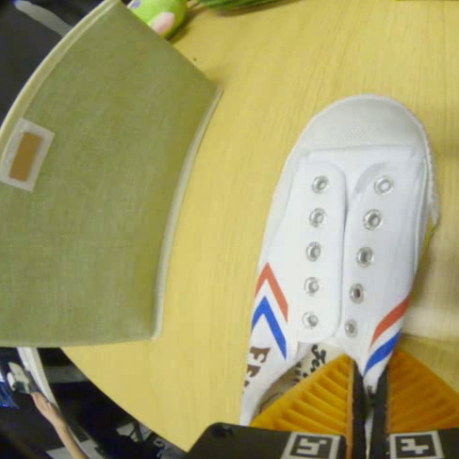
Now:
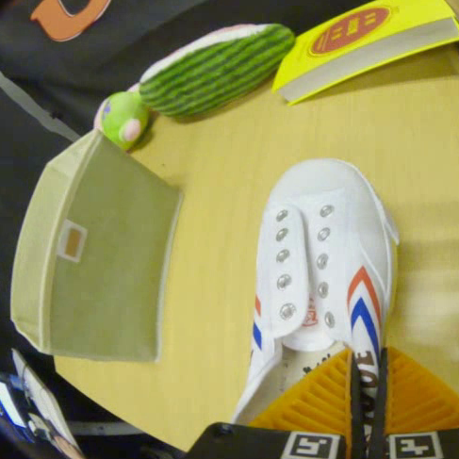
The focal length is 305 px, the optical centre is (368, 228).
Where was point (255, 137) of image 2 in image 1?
[344, 27]
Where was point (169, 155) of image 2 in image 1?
[208, 46]
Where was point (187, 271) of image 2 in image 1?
[210, 207]
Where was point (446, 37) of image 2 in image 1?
out of view
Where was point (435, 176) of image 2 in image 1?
out of view
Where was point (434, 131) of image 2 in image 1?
out of view
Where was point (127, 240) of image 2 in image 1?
[122, 155]
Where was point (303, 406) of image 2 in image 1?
on the gripper
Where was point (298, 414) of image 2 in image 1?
on the gripper
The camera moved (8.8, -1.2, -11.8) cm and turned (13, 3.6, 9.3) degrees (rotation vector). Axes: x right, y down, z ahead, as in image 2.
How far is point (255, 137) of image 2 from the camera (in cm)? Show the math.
Same point in image 1: (344, 27)
Lens distortion: too large to triangulate
Estimated depth ≈ 38.9 cm
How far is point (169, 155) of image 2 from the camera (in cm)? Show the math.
Same point in image 1: (208, 46)
Lens distortion: too large to triangulate
Estimated depth ≈ 41.7 cm
